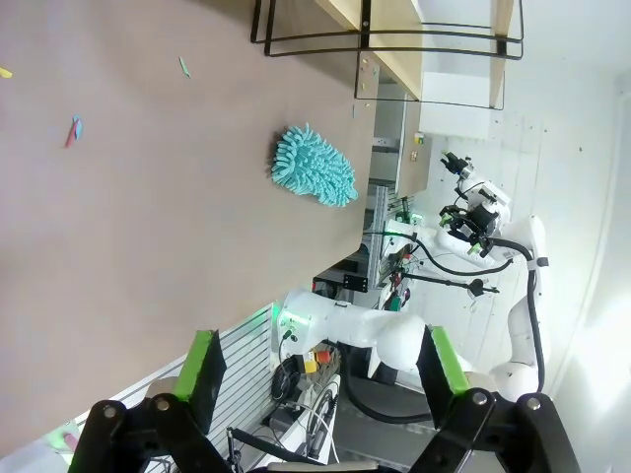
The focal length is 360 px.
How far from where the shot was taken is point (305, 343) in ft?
3.120

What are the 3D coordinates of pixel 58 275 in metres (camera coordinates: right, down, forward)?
(-0.235, 0.031, 0.268)

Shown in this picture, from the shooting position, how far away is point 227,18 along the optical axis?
0.394 metres

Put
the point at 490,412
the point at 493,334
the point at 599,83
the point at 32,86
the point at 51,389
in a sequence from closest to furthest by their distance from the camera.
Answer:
the point at 490,412 < the point at 32,86 < the point at 51,389 < the point at 599,83 < the point at 493,334

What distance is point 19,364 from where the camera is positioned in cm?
22.9

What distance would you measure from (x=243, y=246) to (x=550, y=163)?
2.287 meters

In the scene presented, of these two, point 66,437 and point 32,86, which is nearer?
point 32,86

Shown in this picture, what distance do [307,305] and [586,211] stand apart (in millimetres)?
2126

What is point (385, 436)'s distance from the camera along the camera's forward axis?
1.560 meters

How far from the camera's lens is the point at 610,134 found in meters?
1.740

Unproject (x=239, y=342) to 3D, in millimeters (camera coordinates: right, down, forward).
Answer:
(-178, 234, 799)

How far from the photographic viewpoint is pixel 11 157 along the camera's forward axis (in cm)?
20.7

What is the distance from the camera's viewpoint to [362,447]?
4.963ft

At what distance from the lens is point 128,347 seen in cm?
35.5

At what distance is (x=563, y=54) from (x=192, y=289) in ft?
8.615

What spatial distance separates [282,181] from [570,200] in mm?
2260

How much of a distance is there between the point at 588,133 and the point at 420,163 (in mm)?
1234

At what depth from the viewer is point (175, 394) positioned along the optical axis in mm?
98

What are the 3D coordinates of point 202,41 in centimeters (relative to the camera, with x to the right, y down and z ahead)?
(-13.6, -24.1, 37.0)

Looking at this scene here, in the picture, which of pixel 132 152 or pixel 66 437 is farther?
pixel 66 437

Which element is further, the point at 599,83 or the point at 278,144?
the point at 599,83

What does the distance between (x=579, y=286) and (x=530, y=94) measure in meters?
1.368

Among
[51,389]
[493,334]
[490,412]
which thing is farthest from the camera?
[493,334]
